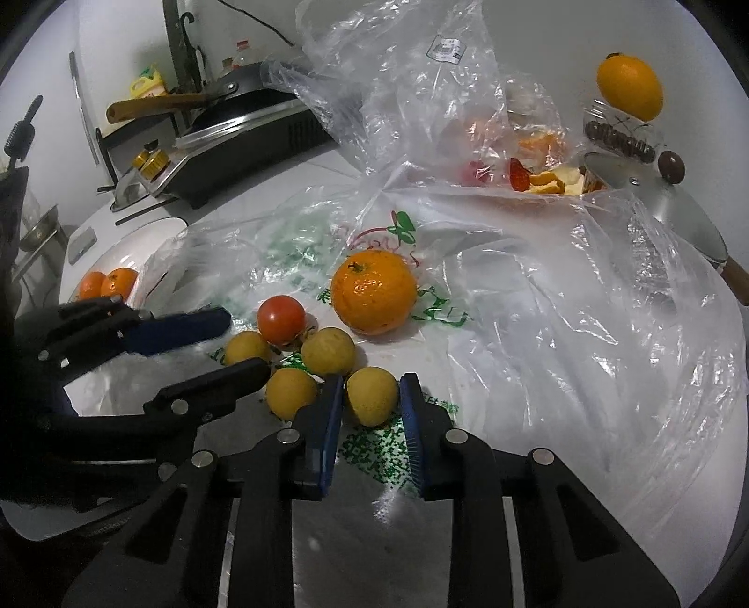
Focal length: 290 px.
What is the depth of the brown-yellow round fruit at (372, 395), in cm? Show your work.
Actual span ≈ 2.6 cm
Edges: (372, 366), (372, 426)
Apparent span = 426 − 366 = 60 px
Depth = focal length × actual span / apparent span = 290 × 2.6 / 60 = 12.6 cm
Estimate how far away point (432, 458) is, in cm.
7.2
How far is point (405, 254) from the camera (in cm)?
16.6
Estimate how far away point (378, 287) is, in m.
0.133
